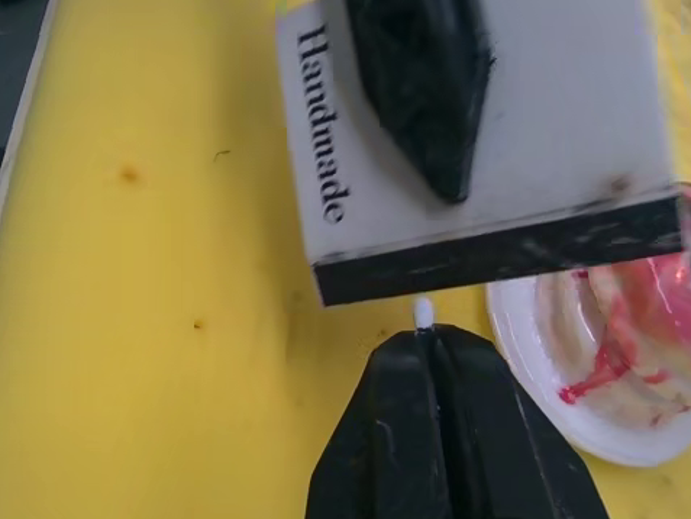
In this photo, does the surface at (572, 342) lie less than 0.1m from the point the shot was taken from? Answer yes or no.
No.
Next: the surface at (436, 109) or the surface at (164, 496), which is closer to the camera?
It's the surface at (436, 109).
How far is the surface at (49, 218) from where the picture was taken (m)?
The camera is 0.181m from the surface at (49, 218).
